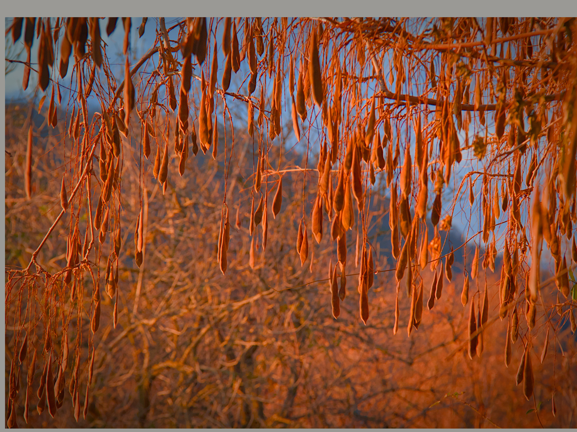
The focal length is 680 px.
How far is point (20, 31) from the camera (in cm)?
139.3
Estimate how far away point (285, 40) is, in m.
1.49
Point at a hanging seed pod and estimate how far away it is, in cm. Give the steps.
Pixel: (316, 71)
Endpoints: (313, 31), (319, 106)
Size in the image = √((319 − 313)² + (106 − 31)²) = 75 px
Real size ≈ 12.5 cm
Distance from the camera = focal length × real size ÷ size in the image = 680 × 12.5 ÷ 75 = 113.3 cm
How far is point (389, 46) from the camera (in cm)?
136.2
